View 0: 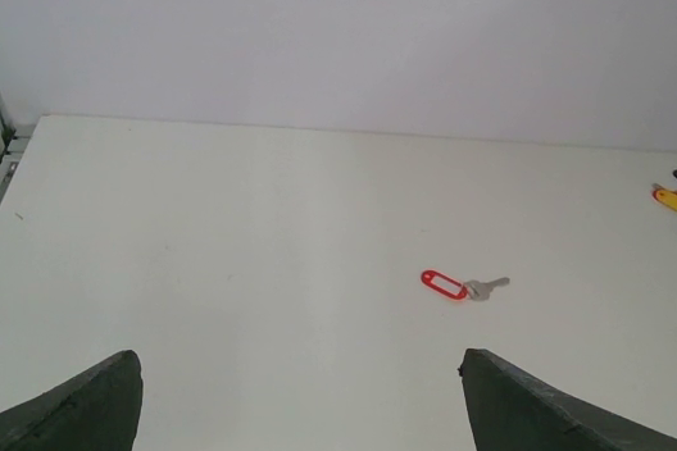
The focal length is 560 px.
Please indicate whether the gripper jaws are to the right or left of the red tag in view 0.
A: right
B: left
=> B
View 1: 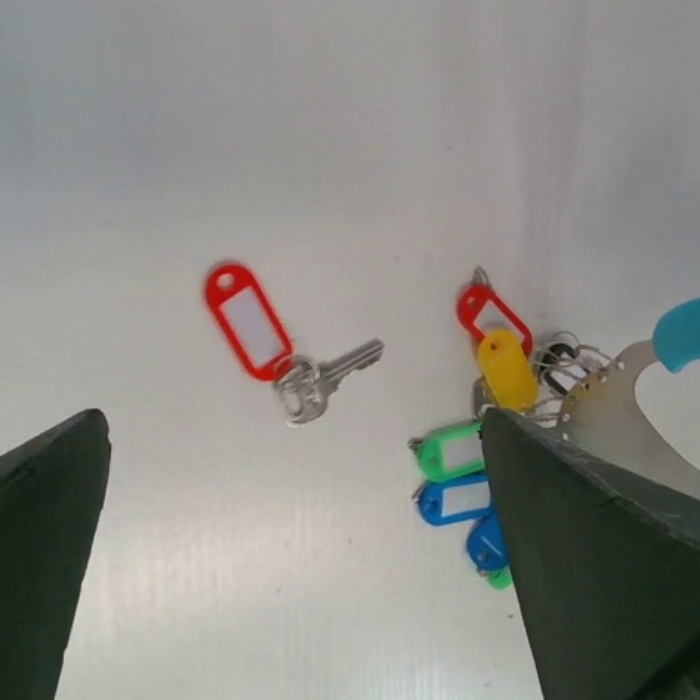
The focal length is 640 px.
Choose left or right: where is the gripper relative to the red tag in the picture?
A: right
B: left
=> A
